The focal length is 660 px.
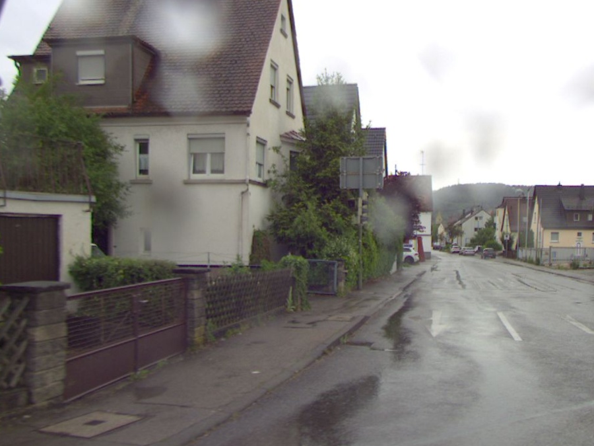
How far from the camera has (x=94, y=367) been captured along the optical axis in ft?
21.9

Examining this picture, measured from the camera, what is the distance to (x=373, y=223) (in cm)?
2731

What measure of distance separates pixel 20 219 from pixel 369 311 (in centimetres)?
777

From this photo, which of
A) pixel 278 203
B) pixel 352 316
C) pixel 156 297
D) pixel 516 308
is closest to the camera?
pixel 156 297

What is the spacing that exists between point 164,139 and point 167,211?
7.28ft

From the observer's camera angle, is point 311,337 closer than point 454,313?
Yes

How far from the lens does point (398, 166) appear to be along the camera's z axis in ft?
133

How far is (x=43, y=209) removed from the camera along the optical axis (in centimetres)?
1045

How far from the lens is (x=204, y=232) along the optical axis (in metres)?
21.1

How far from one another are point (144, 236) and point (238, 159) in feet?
13.6

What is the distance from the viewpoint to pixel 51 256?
10.6m

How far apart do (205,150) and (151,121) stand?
1960 millimetres

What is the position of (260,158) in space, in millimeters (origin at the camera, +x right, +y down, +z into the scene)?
(-1215, -2069, 22359)

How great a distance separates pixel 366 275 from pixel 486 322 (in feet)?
38.6

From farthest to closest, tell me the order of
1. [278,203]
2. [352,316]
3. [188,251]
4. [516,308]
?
[278,203], [188,251], [516,308], [352,316]

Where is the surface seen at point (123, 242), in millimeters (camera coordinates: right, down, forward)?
(-5674, 630, 21771)

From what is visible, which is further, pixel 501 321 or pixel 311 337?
pixel 501 321

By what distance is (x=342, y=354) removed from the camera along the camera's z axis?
30.0 feet

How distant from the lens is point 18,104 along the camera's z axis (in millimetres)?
19214

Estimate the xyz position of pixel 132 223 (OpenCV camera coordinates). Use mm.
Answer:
(-5352, 27, 21691)

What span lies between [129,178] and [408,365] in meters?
15.4

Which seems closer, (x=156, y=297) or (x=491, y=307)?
(x=156, y=297)

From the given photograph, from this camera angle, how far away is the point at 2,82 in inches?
204
